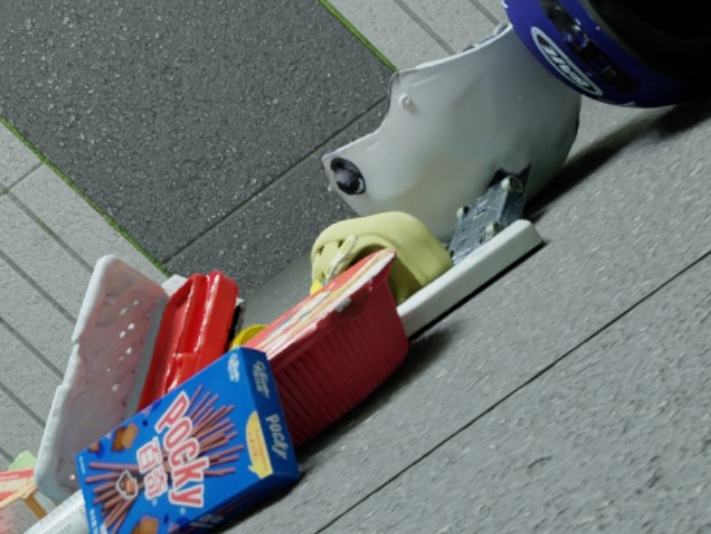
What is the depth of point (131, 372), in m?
1.00
